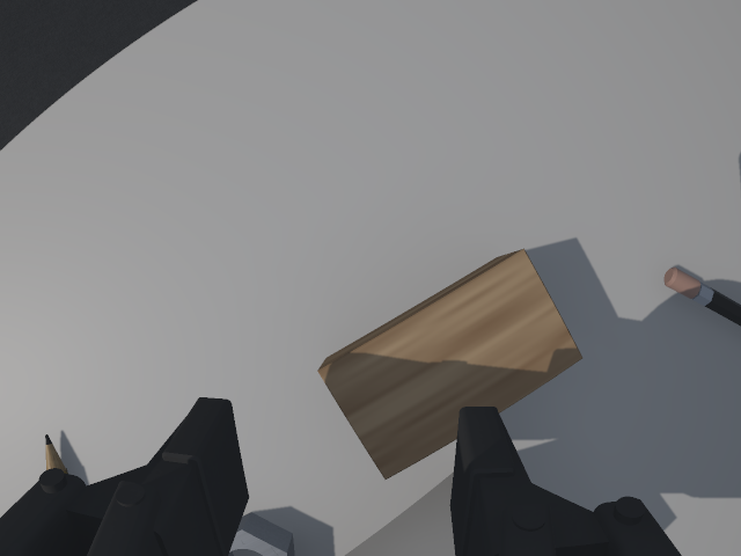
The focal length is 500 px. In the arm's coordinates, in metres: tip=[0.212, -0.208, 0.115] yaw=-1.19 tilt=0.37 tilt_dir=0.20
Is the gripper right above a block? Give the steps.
Block: pixel (449, 361)
Where the gripper would land: (352, 405)
Gap right in the image ~ 0.025 m
Gap up in the image ~ 0.016 m
Image right, in the arm's axes = (cos(yaw), sin(yaw)) = (cos(-1.19), sin(-1.19)) = (0.372, -0.928)
Image up, in the arm's axes = (-sin(yaw), cos(yaw)) = (0.928, 0.372)
Move = gap right * image right + gap up * image up = 0.025 * (0.372, -0.928) + 0.016 * (0.928, 0.372) = (0.024, -0.017) m
Goal = tip + move = (0.212, -0.208) + (0.024, -0.017) = (0.236, -0.225) m
Length of the move = sqrt(0.024**2 + (-0.017)**2) = 0.029 m
Lined up (within 0.02 m)? 0.029 >= 0.02, so no
